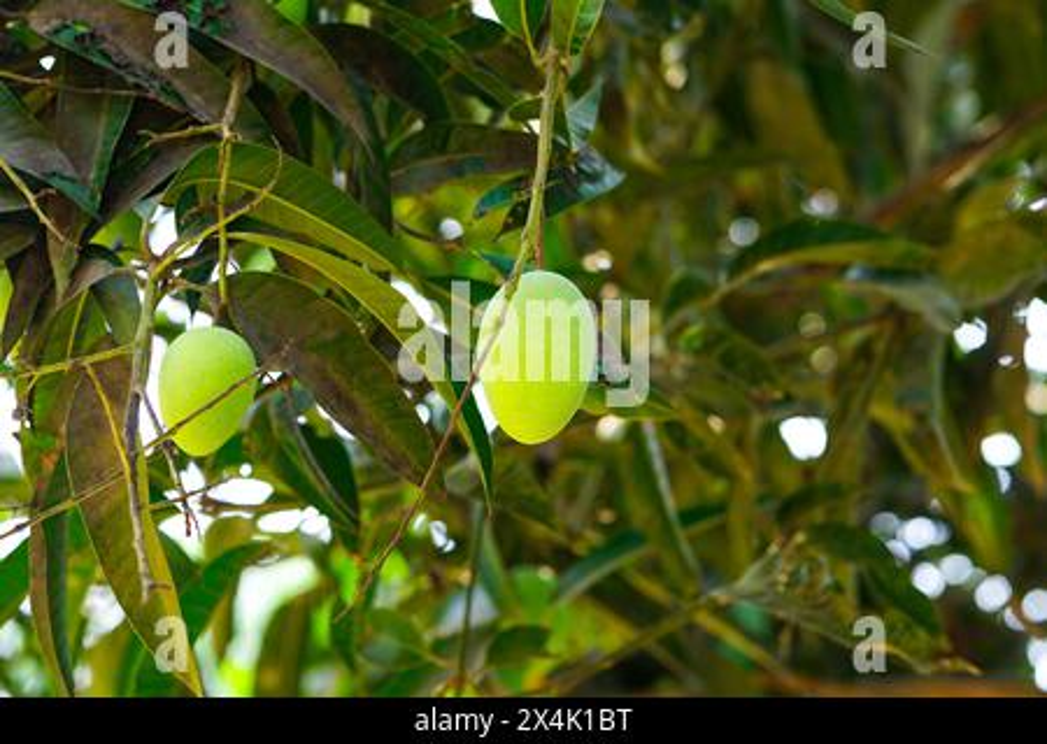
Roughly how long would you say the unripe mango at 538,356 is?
Estimated 0.09 m.
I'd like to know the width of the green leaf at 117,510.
0.04 m wide.
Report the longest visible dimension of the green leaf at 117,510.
Maybe 0.19 m.
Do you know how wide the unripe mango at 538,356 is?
Approximately 0.06 m.
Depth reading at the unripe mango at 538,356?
1.29 m, roughly.
